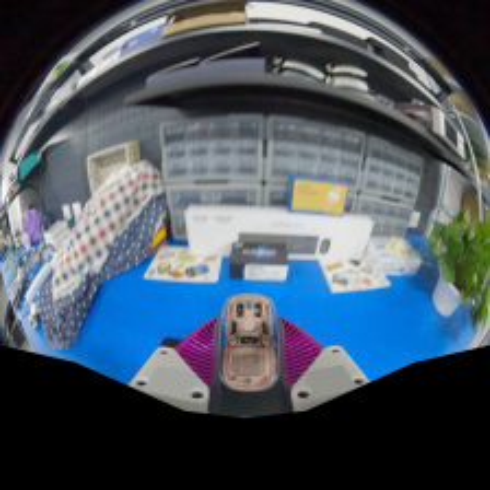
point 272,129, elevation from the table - 35 centimetres
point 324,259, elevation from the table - 0 centimetres
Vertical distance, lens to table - 33 centimetres
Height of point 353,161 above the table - 29 centimetres
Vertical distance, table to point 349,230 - 11 centimetres
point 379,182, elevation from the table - 25 centimetres
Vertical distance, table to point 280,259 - 5 centimetres
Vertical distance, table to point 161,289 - 0 centimetres
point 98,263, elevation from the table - 7 centimetres
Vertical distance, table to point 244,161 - 26 centimetres
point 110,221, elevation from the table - 16 centimetres
